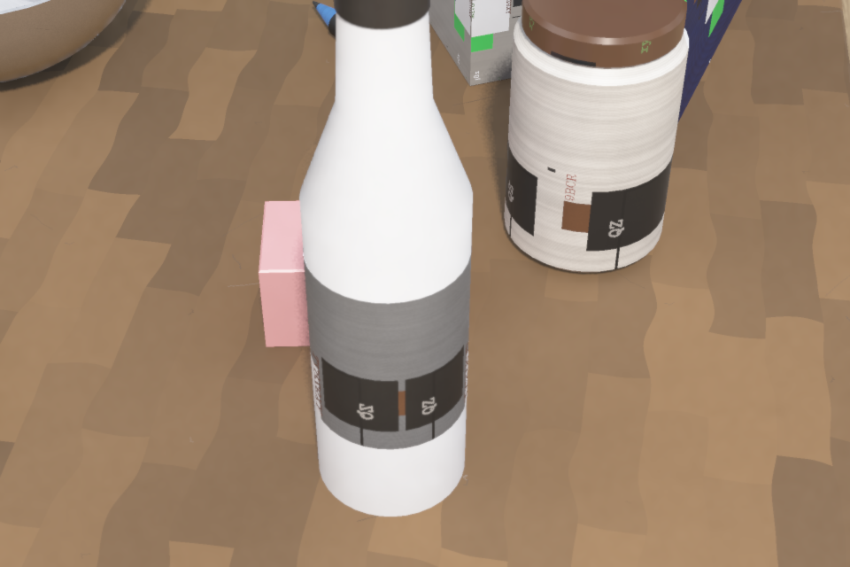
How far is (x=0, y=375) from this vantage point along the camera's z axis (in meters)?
0.62

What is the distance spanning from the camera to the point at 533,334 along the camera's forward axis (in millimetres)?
640

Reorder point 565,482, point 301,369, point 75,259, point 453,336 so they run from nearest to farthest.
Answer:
point 453,336 < point 565,482 < point 301,369 < point 75,259

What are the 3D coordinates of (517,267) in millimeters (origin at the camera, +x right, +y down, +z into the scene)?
(44, -8, 674)

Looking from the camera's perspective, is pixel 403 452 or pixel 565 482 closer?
pixel 403 452

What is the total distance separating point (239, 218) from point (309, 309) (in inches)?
7.70

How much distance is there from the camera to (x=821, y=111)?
768mm

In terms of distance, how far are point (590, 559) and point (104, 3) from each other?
0.40 metres

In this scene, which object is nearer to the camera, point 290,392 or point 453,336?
point 453,336

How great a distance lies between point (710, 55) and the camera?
2.618ft

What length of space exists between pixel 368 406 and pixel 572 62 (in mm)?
175

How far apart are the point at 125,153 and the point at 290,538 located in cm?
26.8

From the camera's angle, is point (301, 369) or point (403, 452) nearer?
point (403, 452)

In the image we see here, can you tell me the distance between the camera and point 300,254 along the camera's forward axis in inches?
24.06

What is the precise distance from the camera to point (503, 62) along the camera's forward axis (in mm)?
781

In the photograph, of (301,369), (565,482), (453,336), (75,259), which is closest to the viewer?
(453,336)

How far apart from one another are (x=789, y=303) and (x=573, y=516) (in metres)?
0.17

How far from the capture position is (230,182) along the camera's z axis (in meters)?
0.72

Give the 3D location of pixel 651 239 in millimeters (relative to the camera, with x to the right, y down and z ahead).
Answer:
(106, -21, 668)

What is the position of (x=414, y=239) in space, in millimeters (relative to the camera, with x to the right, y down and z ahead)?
(-3, -14, 471)

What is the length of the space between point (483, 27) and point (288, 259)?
0.714 feet

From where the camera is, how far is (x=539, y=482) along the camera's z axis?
577mm

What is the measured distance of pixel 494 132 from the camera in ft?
2.47
